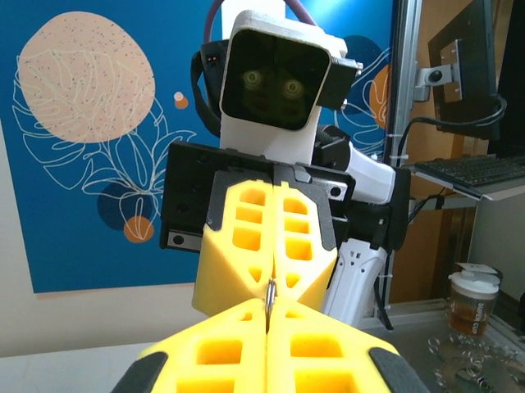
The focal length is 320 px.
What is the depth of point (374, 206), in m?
0.457
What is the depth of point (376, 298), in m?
0.785
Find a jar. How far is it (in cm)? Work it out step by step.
Location: (473, 299)
Opposite edges: (465, 334), (476, 272)
Apparent size = sqrt((476 - 465)**2 + (334 - 272)**2) = 63 px
Actual size ~ 14.4 cm
Depth = focal length * actual size / apparent size = 320 * 14.4 / 63 = 73.1 cm
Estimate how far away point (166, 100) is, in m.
0.628
